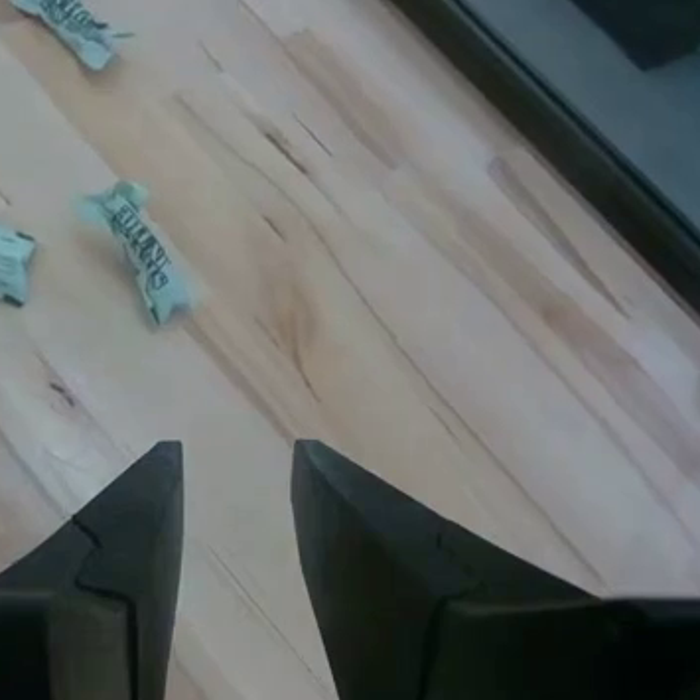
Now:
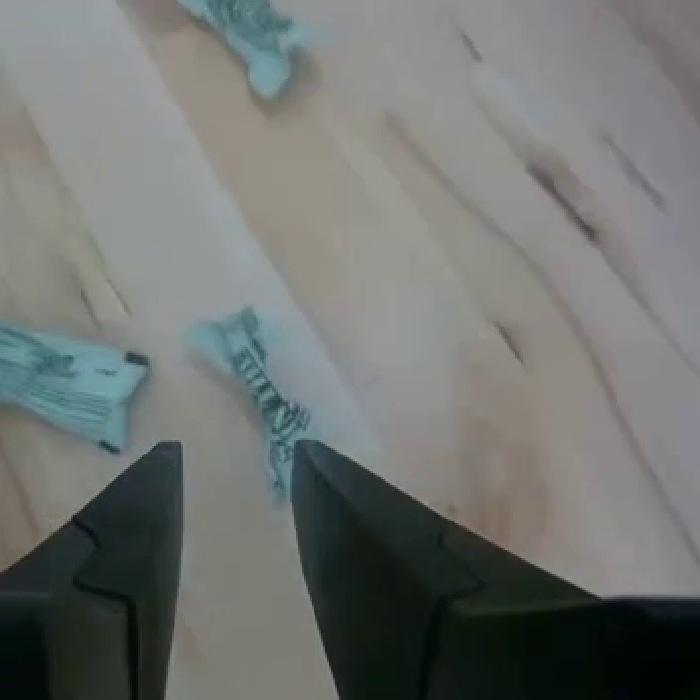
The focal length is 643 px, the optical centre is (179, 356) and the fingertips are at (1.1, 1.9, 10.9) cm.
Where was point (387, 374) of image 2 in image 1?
[204, 241]
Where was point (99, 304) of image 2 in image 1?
out of view
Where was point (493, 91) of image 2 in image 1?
[234, 89]
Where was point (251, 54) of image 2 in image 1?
[79, 41]
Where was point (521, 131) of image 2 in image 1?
[253, 112]
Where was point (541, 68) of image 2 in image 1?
[256, 79]
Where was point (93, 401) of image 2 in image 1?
[2, 258]
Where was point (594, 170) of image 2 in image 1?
[295, 136]
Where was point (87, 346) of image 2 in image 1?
out of view
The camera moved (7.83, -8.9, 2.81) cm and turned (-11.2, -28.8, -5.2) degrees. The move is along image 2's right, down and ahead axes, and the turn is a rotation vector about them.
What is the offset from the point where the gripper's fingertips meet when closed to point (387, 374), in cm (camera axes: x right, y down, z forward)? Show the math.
In image 1: (204, 241)
Lens distortion: small
With the camera's turn undone = (204, 241) rotated by (11.2, 28.8, 5.2) degrees = (601, 89)
Disparity in y = 89 - 374 = -285 px
Pixels from centre = 89 - 356 = -267 px
Depth = (focal length * move down - pixels from centre * move ahead) / disparity = (643 * (-8.9) - (-267) * 2.81) / (-285) = (-5722.7 - (-750.27)) / (-285) = -4972.43 / (-285) = 17.4 cm
Right of the camera = (x - centre x) * depth / focal length = (387 - 179) * 17.4 / 643 = 5.6 cm
Down from the camera = (y - centre y) * depth / focal length = (374 - 356) * 17.4 / 643 = 0.5 cm
Offset = (right, down, depth) - fingertips = (5.6, 0.5, 17.4) - (1.1, 1.9, 10.9) = (4.5, -1.4, 6.5) cm
Would the fingertips close on that exact spot? no
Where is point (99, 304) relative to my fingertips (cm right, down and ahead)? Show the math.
In image 1: out of view, so can't triangulate
Depth: about 19.5 cm
Right of the camera = (x - centre x) * depth / focal length = (99 - 179) * 19.5 / 643 = -2.4 cm
Down from the camera = (y - centre y) * depth / focal length = (304 - 356) * 19.5 / 643 = -1.6 cm
Offset = (right, down, depth) - fingertips = (-2.4, -1.6, 19.5) - (1.1, 1.9, 10.9) = (-3.5, -3.5, 8.6) cm
Would the fingertips close on that exact spot? no
